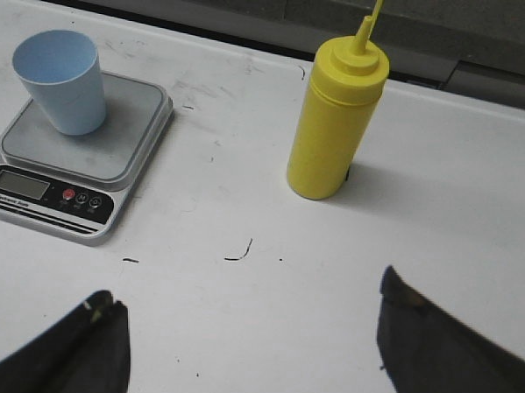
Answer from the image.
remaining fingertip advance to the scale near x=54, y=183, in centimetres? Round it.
about 32 cm
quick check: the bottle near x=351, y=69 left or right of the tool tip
right
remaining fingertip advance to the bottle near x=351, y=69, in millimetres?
about 247 mm
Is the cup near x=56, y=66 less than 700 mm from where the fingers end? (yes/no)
yes
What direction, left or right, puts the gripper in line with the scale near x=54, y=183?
left
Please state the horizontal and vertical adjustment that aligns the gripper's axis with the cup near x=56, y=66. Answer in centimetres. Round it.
left: 19 cm, up: 4 cm
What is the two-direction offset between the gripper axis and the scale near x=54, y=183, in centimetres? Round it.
left: 19 cm, down: 7 cm
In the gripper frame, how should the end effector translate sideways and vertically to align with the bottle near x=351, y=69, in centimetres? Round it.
right: 8 cm, up: 5 cm
